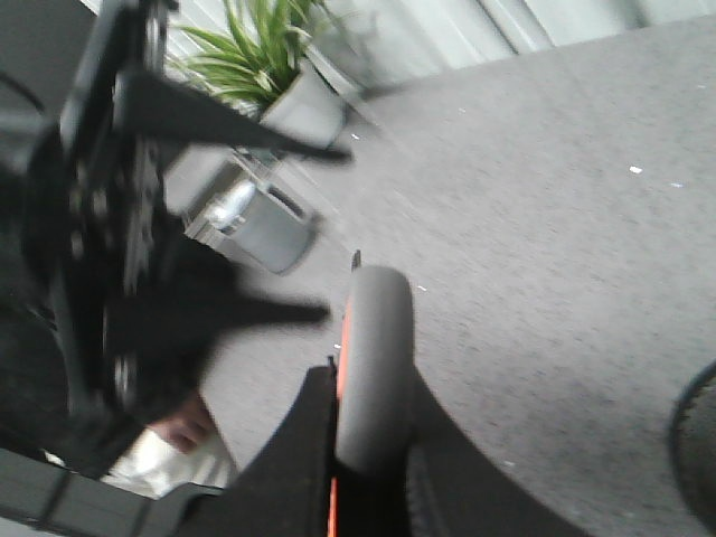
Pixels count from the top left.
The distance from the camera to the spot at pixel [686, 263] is 15 in.
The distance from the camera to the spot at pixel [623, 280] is 16 in.
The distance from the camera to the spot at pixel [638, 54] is 23 in.
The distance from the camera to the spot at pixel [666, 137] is 19 in.
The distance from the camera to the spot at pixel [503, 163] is 24 in.
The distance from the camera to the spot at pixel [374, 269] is 4 in.
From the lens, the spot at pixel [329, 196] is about 36 in away.
